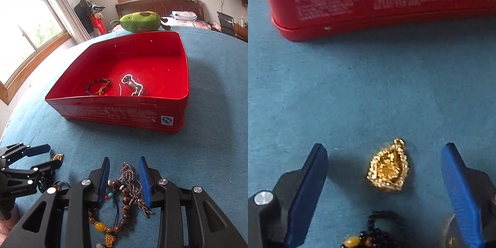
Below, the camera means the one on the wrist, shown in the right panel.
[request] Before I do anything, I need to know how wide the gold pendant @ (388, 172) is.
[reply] About 2.1 cm
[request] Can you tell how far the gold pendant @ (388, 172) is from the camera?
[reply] About 12.8 cm
